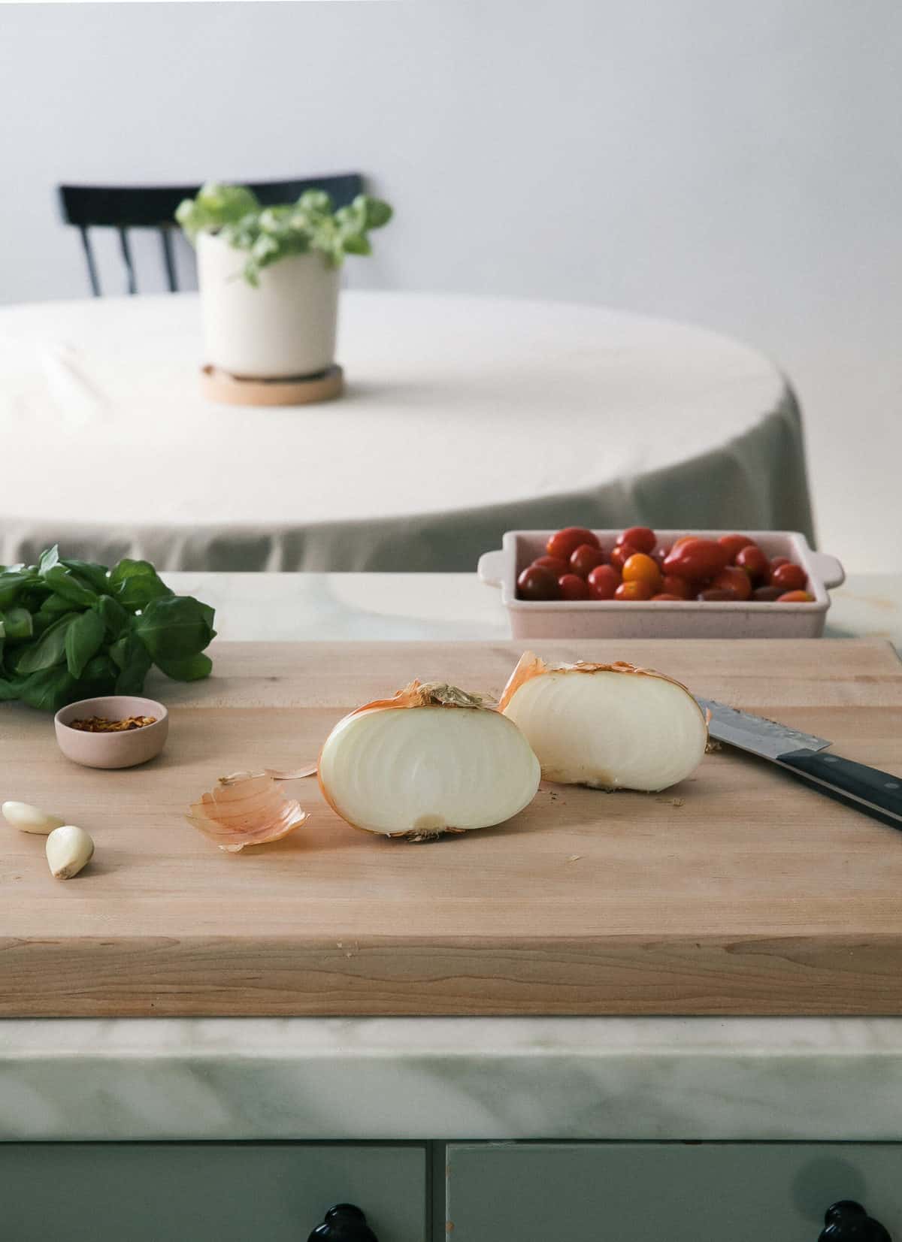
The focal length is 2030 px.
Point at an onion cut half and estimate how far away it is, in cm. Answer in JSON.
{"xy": [426, 764], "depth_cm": 95.4}
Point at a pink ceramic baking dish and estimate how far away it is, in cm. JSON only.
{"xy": [665, 611], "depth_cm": 116.6}
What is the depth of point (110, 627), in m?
1.068
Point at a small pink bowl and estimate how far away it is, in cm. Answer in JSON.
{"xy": [112, 741], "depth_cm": 100.4}
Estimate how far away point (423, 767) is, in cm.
95.4
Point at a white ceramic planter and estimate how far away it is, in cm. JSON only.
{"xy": [267, 313], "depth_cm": 173.7}
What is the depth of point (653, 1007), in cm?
91.5
